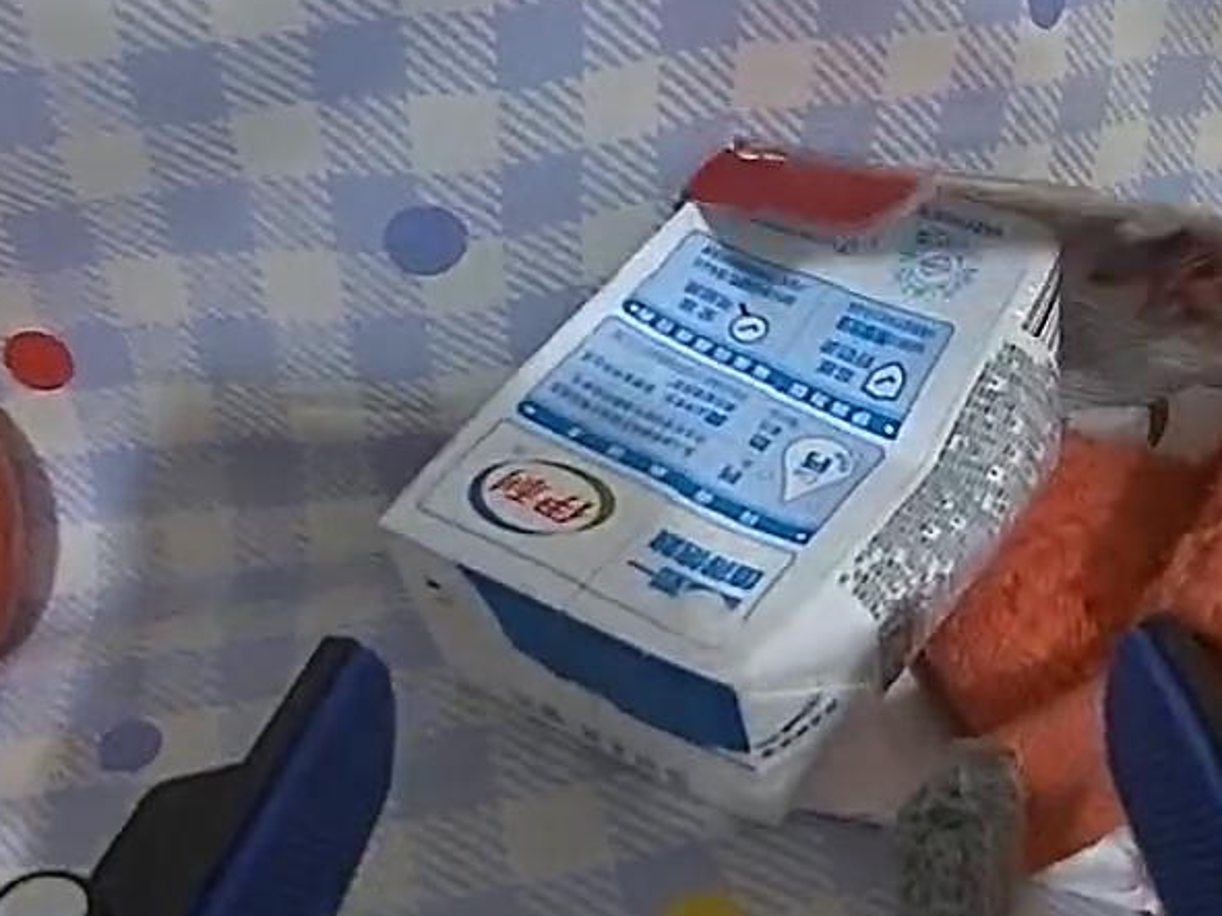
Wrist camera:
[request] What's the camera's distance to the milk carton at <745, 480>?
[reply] The depth is 18.8 centimetres.
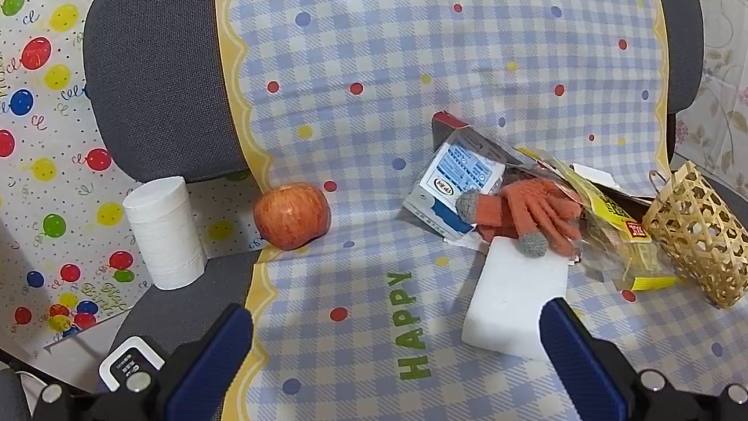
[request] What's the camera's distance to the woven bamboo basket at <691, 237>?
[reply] The depth is 24.5 centimetres.
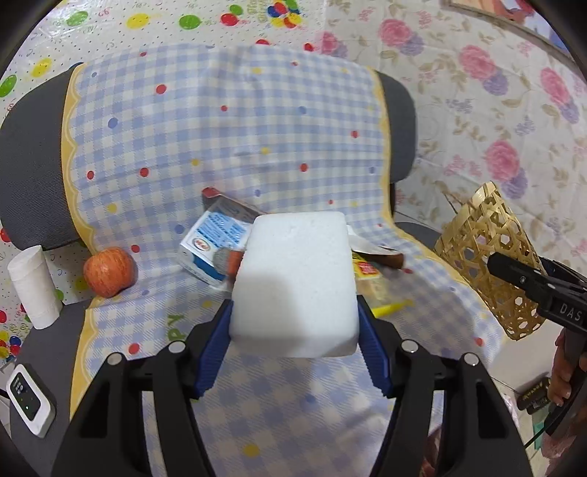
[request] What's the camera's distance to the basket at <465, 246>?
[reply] The depth is 15.5 centimetres.
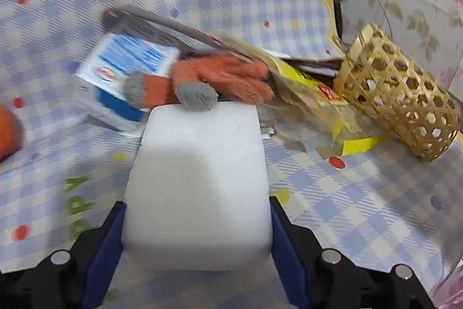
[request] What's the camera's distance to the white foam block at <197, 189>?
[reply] The depth is 11.6 centimetres.
